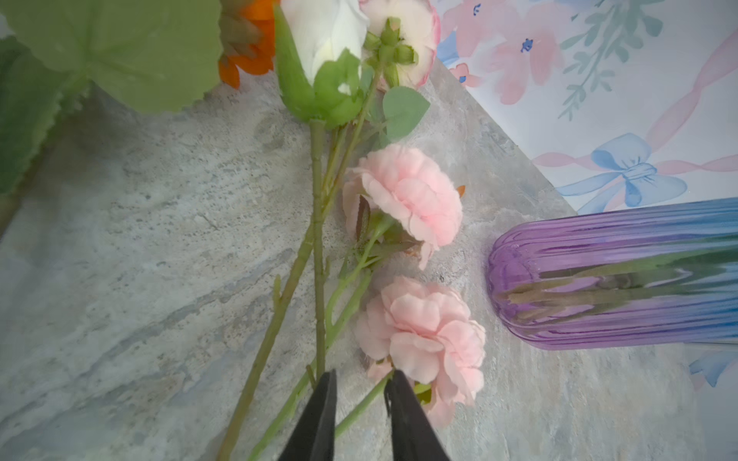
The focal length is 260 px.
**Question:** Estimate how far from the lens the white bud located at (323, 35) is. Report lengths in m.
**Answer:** 0.112 m

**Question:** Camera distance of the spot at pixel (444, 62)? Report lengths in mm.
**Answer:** 320 mm

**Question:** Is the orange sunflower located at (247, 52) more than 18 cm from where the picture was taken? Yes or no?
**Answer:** no

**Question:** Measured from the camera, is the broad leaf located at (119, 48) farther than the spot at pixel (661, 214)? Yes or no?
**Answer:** no

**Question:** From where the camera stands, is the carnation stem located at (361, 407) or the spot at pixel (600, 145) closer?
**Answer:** the carnation stem located at (361, 407)

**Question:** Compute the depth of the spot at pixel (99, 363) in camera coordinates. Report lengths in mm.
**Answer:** 100 mm

